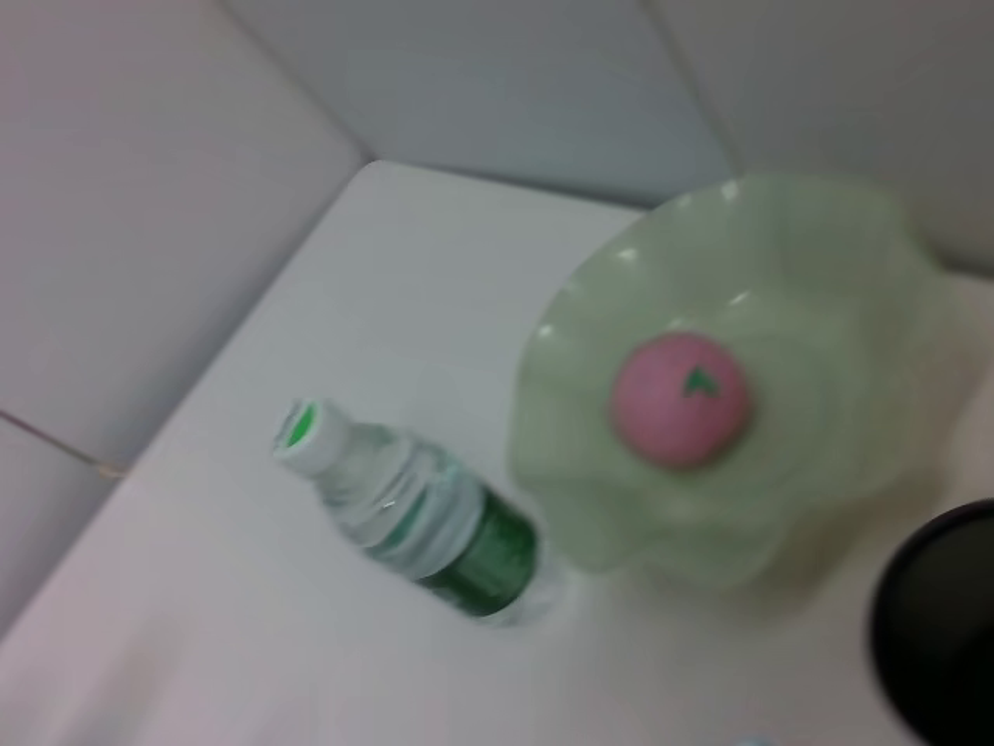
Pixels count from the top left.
Question: Give the position of the bottle in the camera frame (x right, y down, z forward), in m.
Answer: [-0.047, 0.053, 0.410]

